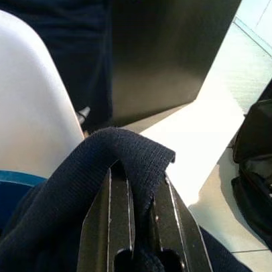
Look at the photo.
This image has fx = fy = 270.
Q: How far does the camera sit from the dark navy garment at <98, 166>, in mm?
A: The depth is 98 mm.
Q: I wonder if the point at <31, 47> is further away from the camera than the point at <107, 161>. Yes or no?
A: yes
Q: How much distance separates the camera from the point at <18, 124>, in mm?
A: Maybe 316 mm.
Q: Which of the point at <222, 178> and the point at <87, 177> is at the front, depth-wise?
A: It's the point at <87, 177>.
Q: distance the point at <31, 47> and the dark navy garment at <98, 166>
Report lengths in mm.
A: ~244 mm
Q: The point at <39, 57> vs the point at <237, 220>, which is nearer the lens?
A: The point at <39, 57>, by the look of it.
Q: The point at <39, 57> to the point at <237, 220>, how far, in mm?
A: That's roughly 1026 mm.
